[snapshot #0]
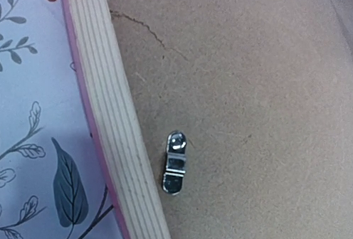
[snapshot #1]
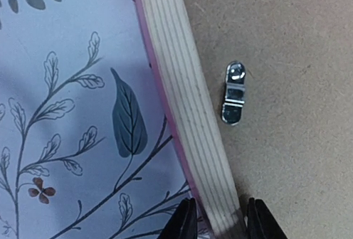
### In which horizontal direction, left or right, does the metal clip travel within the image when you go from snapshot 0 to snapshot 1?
right

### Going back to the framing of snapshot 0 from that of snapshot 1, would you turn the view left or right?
right

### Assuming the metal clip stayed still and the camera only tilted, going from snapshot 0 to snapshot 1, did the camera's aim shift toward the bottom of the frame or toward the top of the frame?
toward the bottom of the frame

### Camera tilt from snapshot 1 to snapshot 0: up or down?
up

